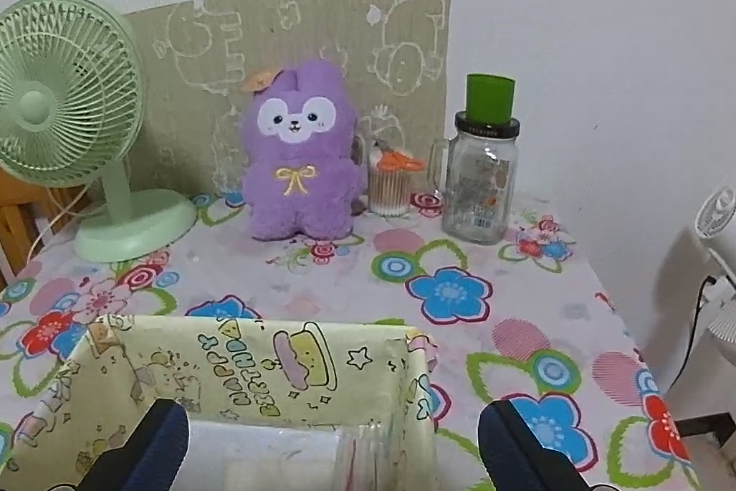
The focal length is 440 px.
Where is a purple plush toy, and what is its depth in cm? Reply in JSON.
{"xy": [297, 129], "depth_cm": 47.3}
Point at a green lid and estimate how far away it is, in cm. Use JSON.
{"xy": [488, 94], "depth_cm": 40.0}
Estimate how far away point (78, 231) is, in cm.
52.2
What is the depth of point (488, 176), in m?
0.44
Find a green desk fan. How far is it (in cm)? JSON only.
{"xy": [54, 71], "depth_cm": 31.8}
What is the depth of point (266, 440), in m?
0.27
